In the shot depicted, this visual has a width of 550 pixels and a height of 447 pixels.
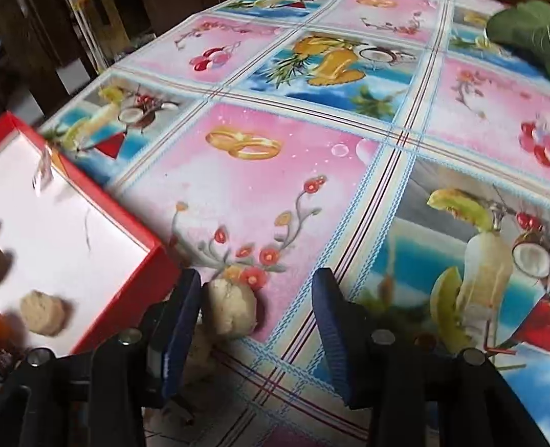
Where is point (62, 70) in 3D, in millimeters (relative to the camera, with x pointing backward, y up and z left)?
(-2505, 1597, 2257)

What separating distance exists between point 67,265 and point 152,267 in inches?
2.75

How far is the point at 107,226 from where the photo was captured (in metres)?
0.156

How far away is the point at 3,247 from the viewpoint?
15.2cm

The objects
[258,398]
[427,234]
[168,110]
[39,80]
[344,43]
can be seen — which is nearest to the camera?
[258,398]

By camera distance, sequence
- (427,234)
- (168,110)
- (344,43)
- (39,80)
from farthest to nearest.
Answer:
(39,80)
(344,43)
(168,110)
(427,234)

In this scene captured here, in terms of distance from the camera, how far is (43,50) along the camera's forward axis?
28.75 inches

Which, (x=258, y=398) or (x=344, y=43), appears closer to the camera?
(x=258, y=398)

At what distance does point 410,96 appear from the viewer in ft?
0.641

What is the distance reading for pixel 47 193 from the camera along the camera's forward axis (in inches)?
6.92

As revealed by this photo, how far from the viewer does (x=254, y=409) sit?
103 mm

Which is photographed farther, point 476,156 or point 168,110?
point 168,110

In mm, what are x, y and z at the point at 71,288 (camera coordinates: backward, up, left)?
(-136, -36, 104)

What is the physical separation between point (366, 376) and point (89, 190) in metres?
0.156

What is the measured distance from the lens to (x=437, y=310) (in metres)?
0.115

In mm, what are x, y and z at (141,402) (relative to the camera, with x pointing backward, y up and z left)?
(-65, -46, 32)

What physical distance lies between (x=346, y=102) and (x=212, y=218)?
0.393 ft

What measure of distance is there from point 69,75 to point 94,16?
127.3 centimetres

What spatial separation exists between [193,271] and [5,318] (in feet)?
0.418

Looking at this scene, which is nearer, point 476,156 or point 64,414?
point 64,414

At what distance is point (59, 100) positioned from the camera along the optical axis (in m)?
0.854

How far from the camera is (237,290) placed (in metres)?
0.121

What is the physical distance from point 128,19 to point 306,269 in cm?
209.5
